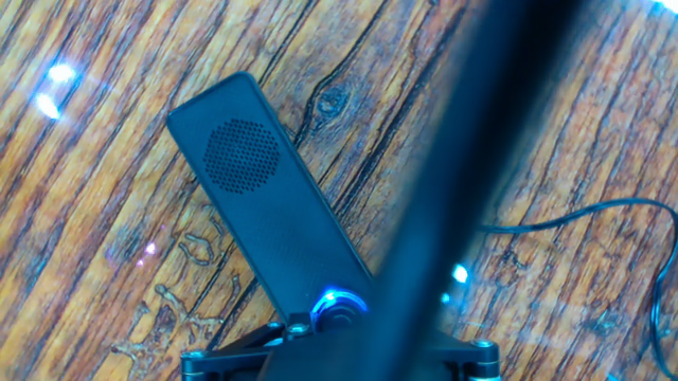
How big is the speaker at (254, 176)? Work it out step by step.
Real size ≈ 13.8 cm
Edge pixels: (204, 92), (323, 293)
Apparent size = √((323 - 204)² + (293 - 92)²) = 234 px
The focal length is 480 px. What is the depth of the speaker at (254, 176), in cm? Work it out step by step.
Depth = focal length · real size / apparent size = 480 · 13.8 / 234 = 28.3 cm
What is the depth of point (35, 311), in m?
0.334
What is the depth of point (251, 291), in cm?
33.8
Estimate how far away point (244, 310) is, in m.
0.337
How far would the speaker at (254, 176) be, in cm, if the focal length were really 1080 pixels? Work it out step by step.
Depth = focal length · real size / apparent size = 1080 · 13.8 / 234 = 63.7 cm
